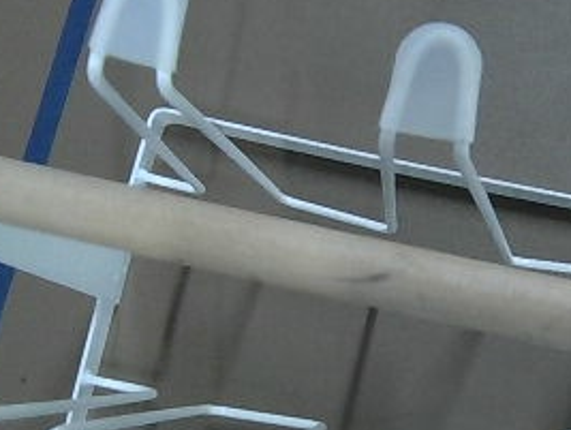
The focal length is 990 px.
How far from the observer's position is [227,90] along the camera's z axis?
0.40 m

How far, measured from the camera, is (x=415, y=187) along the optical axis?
37.1 cm

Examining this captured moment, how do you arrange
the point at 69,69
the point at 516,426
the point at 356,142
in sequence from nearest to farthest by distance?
the point at 516,426
the point at 356,142
the point at 69,69

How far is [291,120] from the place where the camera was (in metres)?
0.39

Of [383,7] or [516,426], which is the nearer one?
[516,426]

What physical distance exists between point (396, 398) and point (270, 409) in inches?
1.84

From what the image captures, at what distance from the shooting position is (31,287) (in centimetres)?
39.2

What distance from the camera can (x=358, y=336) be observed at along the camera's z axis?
0.36 metres

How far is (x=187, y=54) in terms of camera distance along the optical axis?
0.40 meters

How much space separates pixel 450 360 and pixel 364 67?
11.8 cm

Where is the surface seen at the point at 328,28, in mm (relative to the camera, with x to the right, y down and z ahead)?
(17, -72, 394)

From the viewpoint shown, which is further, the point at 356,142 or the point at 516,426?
the point at 356,142

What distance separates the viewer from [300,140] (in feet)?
1.23

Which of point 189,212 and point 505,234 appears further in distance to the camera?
point 505,234

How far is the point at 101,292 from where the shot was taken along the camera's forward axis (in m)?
0.37

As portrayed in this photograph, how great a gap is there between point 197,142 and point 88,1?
7.5 centimetres

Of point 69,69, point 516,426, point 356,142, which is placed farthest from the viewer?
point 69,69

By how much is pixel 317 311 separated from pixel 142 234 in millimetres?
173

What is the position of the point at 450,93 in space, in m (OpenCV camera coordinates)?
(0.036, -0.026, 0.216)

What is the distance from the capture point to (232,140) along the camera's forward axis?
0.39 meters

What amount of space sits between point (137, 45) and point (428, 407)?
181 mm

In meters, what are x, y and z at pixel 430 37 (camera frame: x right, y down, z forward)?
(0.032, -0.038, 0.217)
